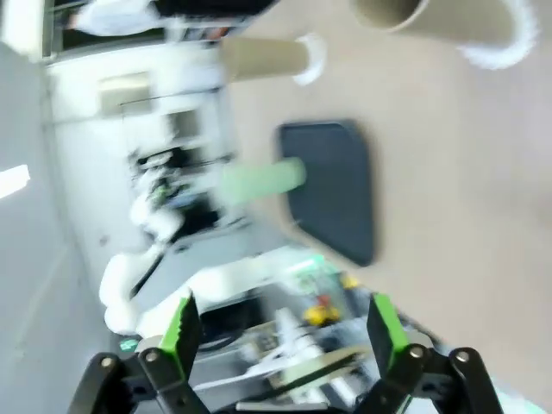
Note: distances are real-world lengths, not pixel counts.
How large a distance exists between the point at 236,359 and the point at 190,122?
3.249 metres

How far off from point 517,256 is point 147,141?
13.717ft

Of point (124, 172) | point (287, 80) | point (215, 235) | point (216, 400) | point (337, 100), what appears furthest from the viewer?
point (215, 235)

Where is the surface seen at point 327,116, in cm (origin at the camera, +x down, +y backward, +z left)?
(-18.0, -54.4, -8.6)

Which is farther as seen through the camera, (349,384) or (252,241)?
(252,241)

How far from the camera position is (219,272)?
37.65 inches

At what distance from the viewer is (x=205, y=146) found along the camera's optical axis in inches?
161.73

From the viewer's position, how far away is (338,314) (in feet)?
3.302

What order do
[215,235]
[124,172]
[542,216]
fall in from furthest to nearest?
1. [215,235]
2. [124,172]
3. [542,216]

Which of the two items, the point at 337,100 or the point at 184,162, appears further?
the point at 184,162

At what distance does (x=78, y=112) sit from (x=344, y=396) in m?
4.220

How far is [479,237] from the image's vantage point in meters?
0.308

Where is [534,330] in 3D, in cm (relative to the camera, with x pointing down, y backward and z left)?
(12.6, -24.1, -27.6)

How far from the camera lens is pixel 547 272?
0.226m

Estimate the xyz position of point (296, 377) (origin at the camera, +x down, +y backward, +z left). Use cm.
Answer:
(46.4, -81.2, -4.6)

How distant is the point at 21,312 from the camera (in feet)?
5.980

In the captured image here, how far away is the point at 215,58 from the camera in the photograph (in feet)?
12.701

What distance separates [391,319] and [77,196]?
14.599 feet

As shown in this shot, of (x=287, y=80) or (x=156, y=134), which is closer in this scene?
(x=287, y=80)

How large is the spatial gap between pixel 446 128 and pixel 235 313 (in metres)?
4.977

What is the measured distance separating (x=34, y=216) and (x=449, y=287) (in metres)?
3.490

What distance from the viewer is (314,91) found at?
557mm

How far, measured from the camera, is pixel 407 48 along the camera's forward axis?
0.332 metres
